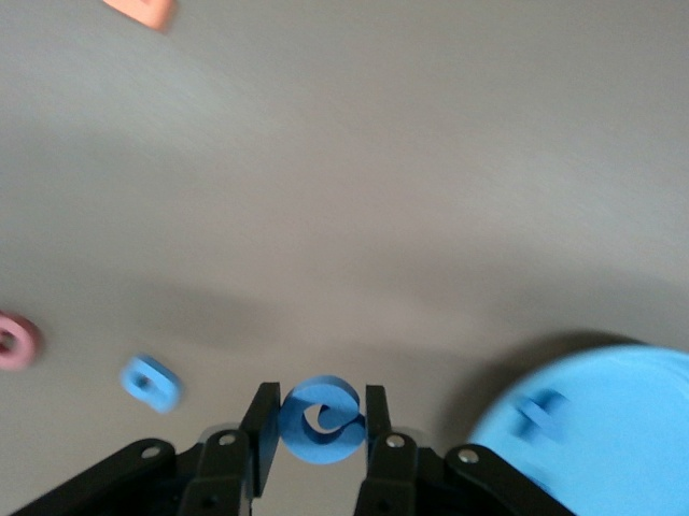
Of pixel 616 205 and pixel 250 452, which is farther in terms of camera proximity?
pixel 616 205

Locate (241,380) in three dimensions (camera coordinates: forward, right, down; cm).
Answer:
(26.4, -6.7, 7.5)

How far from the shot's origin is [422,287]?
254mm

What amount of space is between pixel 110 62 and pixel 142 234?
0.315ft

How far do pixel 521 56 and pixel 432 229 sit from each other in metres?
0.107

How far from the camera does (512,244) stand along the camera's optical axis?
0.249 m

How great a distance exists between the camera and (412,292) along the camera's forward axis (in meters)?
0.254

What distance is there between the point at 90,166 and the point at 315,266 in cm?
14.2

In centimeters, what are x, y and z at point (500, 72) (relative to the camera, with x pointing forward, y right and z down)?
(23.0, 8.5, -10.6)

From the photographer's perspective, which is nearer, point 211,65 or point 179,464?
point 179,464

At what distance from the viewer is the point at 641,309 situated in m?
0.258

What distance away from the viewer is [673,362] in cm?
24.5

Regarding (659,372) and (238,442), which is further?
(659,372)

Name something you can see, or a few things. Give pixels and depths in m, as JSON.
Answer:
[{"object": "round blue letter", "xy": [320, 420], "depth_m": 0.151}]

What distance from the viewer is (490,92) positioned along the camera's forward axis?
9.15 inches

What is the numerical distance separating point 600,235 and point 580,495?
0.578 feet

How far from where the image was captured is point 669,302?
258 millimetres

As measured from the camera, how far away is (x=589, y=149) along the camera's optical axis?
9.41 inches
